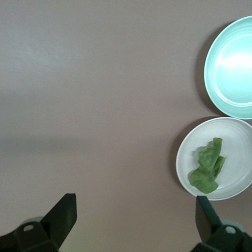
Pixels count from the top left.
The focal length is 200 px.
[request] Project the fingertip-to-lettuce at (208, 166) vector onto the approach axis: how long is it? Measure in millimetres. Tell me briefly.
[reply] Approximately 262mm.
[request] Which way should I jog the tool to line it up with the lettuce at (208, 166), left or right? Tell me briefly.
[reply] Right, no doubt.
